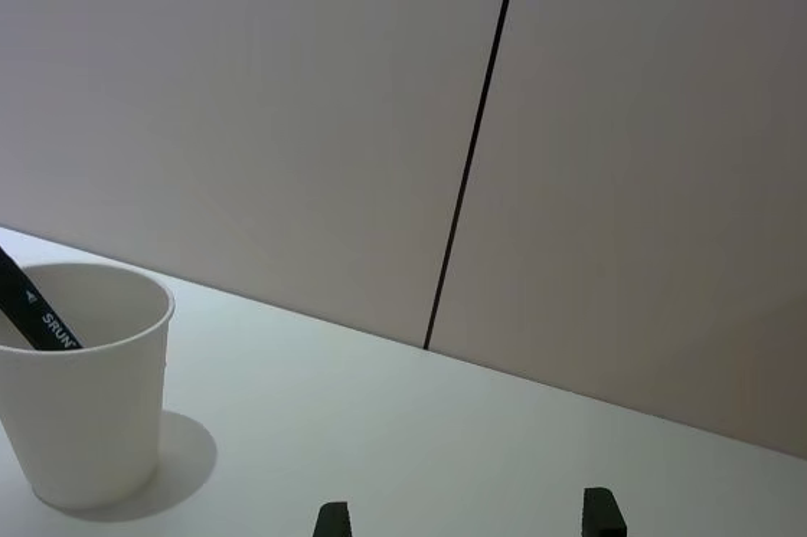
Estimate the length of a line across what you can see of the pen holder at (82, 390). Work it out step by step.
Actual size ≈ 13.3 cm
Edge pixels: (65, 510), (90, 264)
Size in the image = √((90 - 65)² + (510 - 264)²) = 247 px
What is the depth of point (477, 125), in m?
0.414
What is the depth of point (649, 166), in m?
0.397
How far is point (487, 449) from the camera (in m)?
0.426
